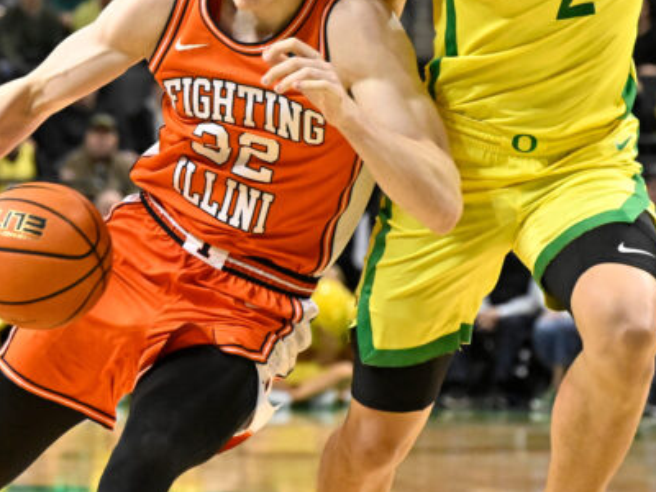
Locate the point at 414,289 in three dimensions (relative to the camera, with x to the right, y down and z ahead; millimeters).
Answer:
(203, 102, 5132)

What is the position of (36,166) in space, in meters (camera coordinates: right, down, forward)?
(-2.06, -0.56, 15.30)

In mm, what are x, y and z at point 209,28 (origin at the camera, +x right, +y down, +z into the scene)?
(-267, -489, 4859)

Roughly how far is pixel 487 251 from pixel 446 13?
586mm

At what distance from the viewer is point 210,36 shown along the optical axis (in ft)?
15.9

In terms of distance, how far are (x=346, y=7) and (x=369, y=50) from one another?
4.8 inches

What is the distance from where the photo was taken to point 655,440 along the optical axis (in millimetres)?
12679

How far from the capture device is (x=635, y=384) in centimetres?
487

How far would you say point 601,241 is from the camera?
4.97 m

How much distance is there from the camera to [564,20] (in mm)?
5147

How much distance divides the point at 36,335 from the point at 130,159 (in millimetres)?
10115

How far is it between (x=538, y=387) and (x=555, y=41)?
1060cm

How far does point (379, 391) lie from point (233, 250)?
1.83 ft

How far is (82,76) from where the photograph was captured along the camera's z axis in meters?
4.99

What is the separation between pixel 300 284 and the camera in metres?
4.92

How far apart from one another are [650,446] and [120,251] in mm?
7704

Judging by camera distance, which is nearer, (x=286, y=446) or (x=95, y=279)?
(x=95, y=279)

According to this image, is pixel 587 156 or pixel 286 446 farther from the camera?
pixel 286 446

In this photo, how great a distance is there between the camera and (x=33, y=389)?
467 centimetres

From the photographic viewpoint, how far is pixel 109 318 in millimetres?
4735

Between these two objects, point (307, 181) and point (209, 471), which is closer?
point (307, 181)
